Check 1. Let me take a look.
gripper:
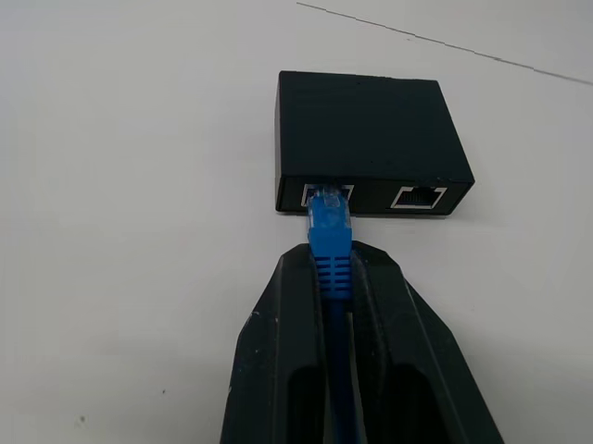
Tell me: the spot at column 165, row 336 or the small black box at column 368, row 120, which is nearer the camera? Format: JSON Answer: {"value": "spot at column 165, row 336"}
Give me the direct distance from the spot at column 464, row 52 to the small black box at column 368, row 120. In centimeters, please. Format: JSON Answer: {"value_cm": 11.8}
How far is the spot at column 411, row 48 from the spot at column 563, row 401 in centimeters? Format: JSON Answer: {"value_cm": 16.6}
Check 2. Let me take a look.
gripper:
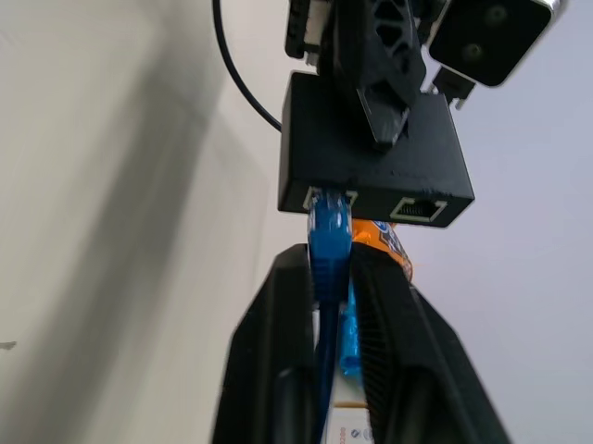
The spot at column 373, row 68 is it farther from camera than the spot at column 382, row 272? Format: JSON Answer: {"value": true}
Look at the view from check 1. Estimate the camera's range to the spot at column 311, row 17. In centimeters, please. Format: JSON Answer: {"value_cm": 19.3}
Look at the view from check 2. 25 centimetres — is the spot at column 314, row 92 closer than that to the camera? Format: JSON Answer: {"value": true}
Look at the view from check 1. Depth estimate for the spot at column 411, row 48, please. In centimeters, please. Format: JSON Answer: {"value_cm": 18.8}
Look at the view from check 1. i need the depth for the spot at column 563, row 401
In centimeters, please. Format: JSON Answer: {"value_cm": 9.4}
